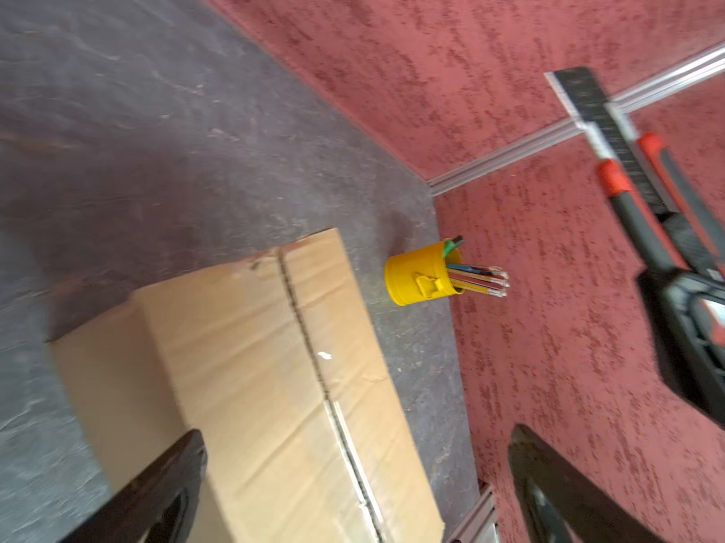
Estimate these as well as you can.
The distance from the point at [514, 524] to the box seen at [255, 376] is 821 millimeters.
Along the camera's viewing axis, the box seen at [255, 376] is 141 millimeters out.
The z-distance from the camera to the point at [60, 502] is 192 millimeters.
The depth of the point at [89, 59] is 258 millimeters.
The vector from the point at [89, 59] to the point at [60, 502] has a length of 319 millimeters.
Judging by eye, the point at [71, 468] is 199 millimeters from the camera.
The point at [503, 472] appears at a camera distance of 711 millimeters.
The point at [370, 289] sits 518 millimeters from the camera.
